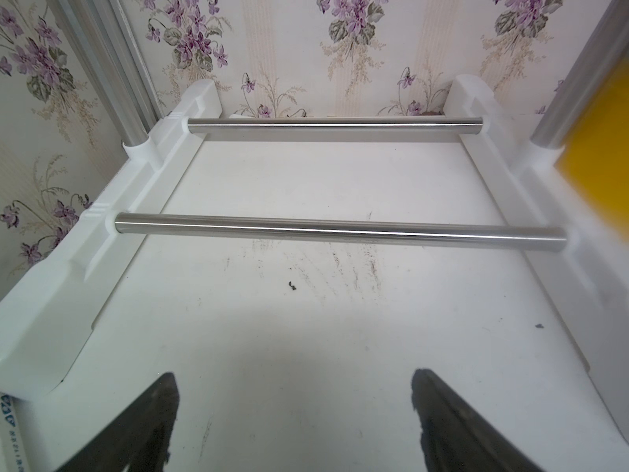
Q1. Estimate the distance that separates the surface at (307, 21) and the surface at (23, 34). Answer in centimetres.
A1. About 32 centimetres

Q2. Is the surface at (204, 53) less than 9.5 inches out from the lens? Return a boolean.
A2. False

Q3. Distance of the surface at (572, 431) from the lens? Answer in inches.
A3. About 6 inches

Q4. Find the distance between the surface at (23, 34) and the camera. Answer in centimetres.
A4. About 25 centimetres

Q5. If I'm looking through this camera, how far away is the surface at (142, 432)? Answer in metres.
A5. About 0.07 metres

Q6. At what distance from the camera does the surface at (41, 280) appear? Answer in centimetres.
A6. About 16 centimetres

